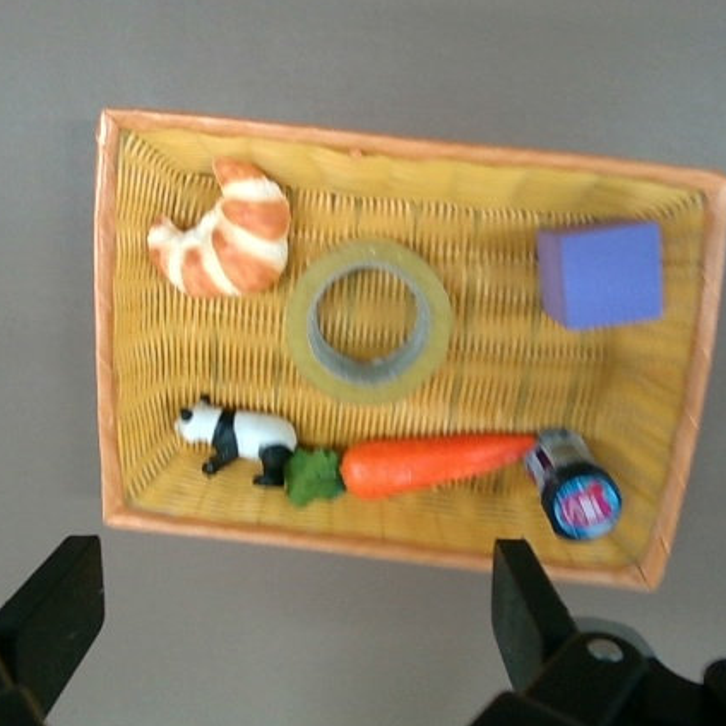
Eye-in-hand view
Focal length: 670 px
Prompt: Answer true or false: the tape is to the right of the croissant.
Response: true

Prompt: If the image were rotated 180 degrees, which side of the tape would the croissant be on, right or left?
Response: right

